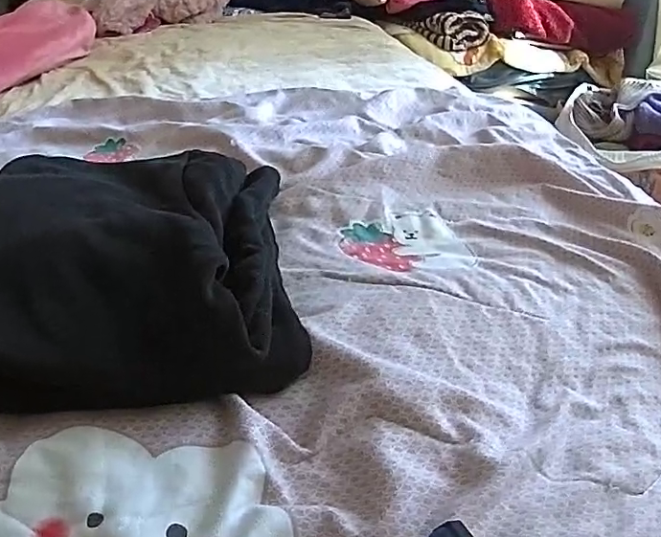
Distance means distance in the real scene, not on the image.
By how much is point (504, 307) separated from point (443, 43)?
1423 millimetres

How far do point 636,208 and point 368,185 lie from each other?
230 mm

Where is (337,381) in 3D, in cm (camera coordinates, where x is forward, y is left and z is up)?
(26.7, -0.4, -5.1)

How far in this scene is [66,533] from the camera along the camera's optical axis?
19.1cm

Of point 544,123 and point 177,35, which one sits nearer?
point 544,123

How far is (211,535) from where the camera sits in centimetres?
19.5

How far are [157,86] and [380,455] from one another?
80.9 cm

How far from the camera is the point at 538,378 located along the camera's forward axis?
29.6cm

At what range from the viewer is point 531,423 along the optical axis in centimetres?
26.4

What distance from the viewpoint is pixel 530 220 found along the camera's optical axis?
0.446 m

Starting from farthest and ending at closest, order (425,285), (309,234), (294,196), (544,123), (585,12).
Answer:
1. (585,12)
2. (544,123)
3. (294,196)
4. (309,234)
5. (425,285)

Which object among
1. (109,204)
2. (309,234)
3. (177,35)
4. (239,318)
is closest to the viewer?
(239,318)

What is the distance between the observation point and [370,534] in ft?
0.652

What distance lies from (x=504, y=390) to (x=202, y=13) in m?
1.658

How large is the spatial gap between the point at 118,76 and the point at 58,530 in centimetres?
96.4

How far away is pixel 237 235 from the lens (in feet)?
1.001

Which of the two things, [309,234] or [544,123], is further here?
[544,123]

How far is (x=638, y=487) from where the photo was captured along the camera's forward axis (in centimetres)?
22.5

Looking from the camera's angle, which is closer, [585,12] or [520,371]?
[520,371]

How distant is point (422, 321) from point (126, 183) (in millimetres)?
205

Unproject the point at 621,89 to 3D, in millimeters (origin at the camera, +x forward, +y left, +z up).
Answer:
(1453, -831, 516)

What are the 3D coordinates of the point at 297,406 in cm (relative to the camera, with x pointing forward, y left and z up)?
(26.0, 1.4, -6.2)

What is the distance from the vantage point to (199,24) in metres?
1.572
